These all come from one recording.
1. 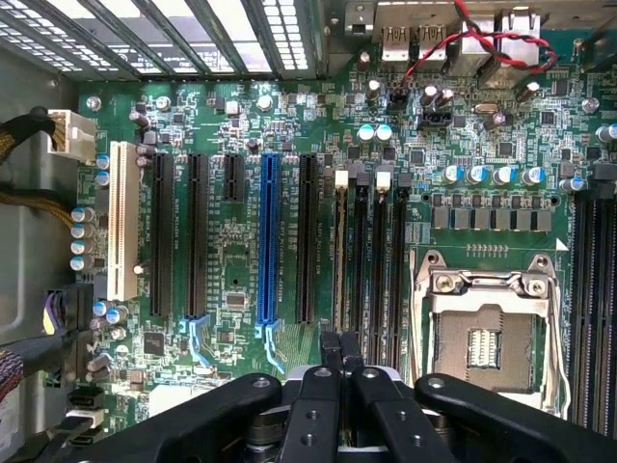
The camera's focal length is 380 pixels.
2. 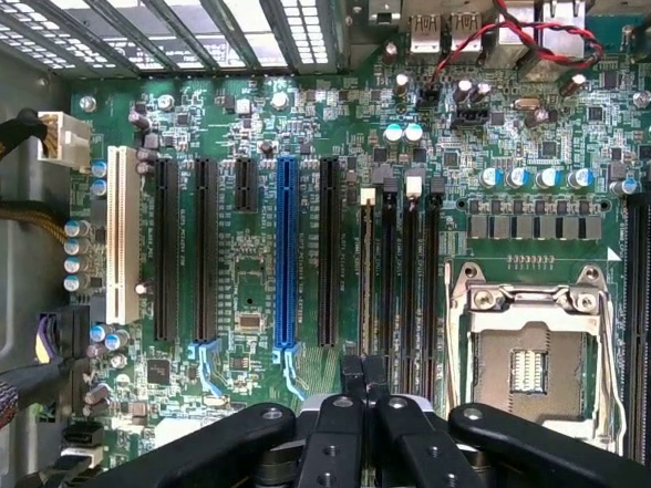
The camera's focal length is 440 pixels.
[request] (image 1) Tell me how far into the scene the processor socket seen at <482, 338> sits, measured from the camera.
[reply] The processor socket seen at <482, 338> sits about 19.8cm away.
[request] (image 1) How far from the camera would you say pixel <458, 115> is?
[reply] Roughly 20.0cm from the viewpoint.
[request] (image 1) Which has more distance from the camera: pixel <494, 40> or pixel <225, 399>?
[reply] Pixel <494, 40>, I'd say.
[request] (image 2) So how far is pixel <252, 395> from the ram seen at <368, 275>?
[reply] Straight line: 8.4cm.
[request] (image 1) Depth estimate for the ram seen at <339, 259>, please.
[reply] I'd estimate 20.3cm.
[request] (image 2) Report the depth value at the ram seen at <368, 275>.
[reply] Somewhere near 20.8cm.
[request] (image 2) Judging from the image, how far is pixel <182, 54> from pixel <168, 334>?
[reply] Looks like 13.1cm.
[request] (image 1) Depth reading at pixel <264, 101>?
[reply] Close to 20.7cm.
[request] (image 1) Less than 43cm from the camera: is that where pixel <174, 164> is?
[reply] Yep.
